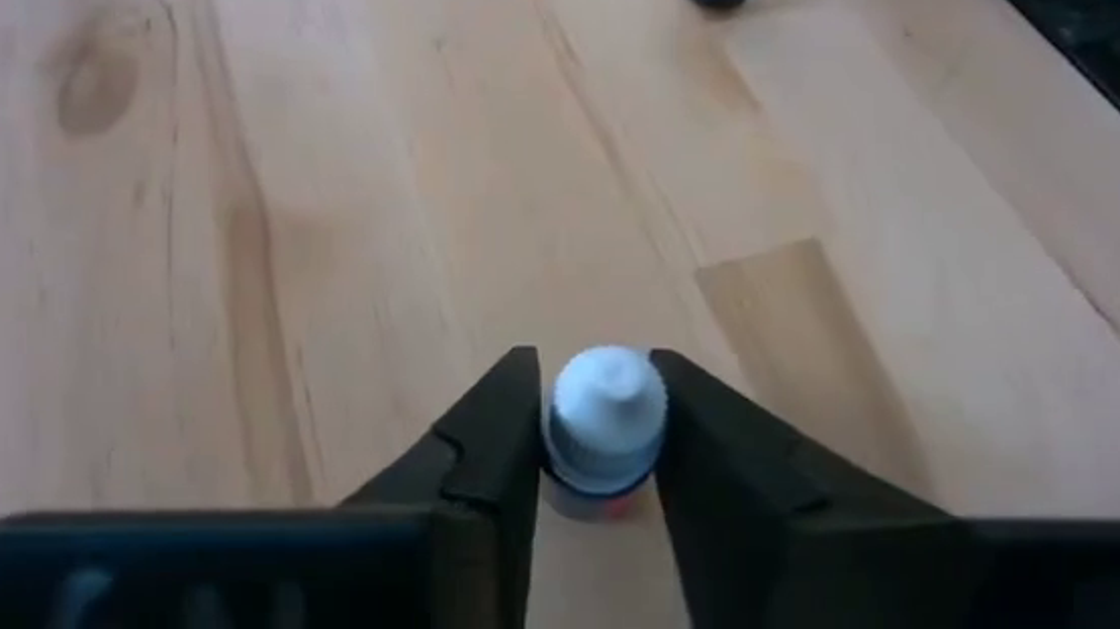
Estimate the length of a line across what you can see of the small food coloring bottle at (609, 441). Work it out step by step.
Actual size ≈ 2.1 cm
Edge pixels: (594, 349), (618, 496)
Apparent size = sqrt((618 - 594)^2 + (496 - 349)^2) = 149 px
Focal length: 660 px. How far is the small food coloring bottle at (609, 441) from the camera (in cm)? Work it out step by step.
Depth = focal length * actual size / apparent size = 660 * 2.1 / 149 = 9.3 cm
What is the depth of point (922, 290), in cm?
14.9
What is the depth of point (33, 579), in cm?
3.4
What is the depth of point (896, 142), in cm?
17.1
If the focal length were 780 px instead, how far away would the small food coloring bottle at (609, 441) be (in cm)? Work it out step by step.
Depth = focal length * actual size / apparent size = 780 * 2.1 / 149 = 11.0 cm
